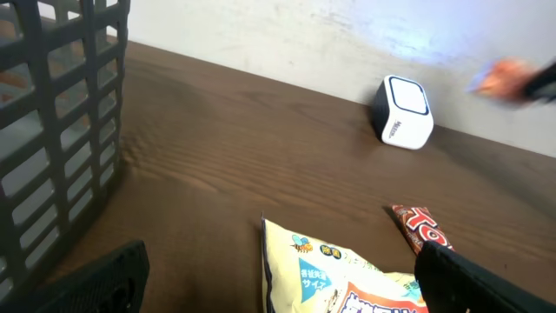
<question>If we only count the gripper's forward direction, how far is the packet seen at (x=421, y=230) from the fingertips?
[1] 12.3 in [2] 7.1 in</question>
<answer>[2] 7.1 in</answer>
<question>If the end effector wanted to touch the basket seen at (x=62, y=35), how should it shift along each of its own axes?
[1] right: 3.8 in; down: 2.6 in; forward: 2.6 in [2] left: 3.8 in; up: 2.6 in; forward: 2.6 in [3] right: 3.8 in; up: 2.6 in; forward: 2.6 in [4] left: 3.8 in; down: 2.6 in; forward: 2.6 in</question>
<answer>[2] left: 3.8 in; up: 2.6 in; forward: 2.6 in</answer>
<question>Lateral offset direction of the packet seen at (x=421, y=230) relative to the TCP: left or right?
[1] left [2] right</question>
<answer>[2] right</answer>
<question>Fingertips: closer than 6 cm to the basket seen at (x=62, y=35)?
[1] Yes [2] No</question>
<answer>[2] No</answer>
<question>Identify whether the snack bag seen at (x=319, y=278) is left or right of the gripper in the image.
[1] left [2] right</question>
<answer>[2] right</answer>
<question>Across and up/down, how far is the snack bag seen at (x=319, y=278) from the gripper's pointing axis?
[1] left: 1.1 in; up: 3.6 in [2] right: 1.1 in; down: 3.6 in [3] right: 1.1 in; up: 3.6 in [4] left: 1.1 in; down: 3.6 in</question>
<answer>[2] right: 1.1 in; down: 3.6 in</answer>
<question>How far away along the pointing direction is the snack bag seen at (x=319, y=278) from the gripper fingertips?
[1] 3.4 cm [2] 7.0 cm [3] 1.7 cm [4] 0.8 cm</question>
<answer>[2] 7.0 cm</answer>
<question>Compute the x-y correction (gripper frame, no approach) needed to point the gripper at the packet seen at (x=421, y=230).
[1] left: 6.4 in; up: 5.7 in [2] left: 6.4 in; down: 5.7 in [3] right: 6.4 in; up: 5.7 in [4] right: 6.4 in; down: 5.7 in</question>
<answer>[4] right: 6.4 in; down: 5.7 in</answer>
